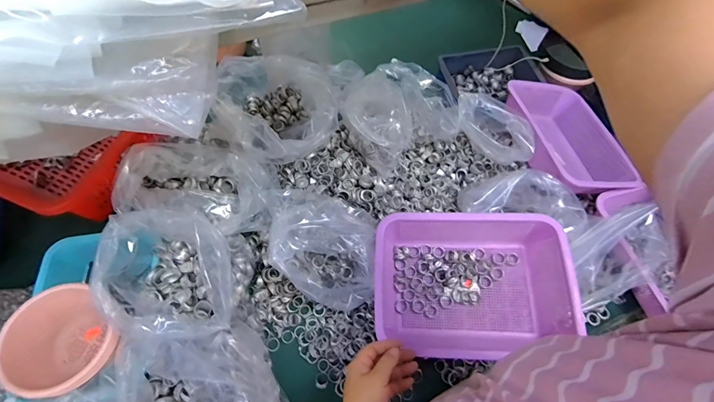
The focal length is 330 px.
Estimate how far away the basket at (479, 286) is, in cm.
54.5
